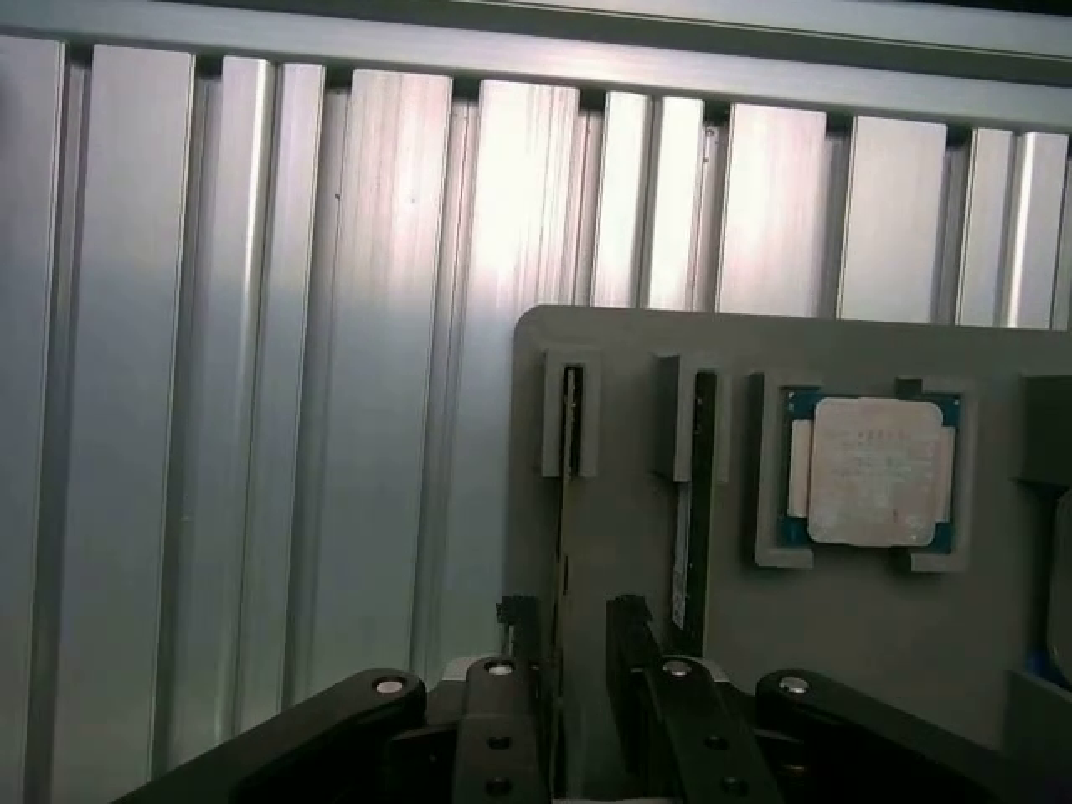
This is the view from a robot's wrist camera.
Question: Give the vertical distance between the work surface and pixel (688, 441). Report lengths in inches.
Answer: 1.1 inches

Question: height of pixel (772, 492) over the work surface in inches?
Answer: 0.6 inches

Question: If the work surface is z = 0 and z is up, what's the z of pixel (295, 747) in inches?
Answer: 4.8 inches

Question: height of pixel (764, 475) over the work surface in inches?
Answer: 0.6 inches

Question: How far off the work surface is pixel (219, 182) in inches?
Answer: 0.0 inches

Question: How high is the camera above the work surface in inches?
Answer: 8.1 inches

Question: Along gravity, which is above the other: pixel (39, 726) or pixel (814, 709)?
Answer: pixel (814, 709)

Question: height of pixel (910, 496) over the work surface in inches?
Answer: 0.8 inches

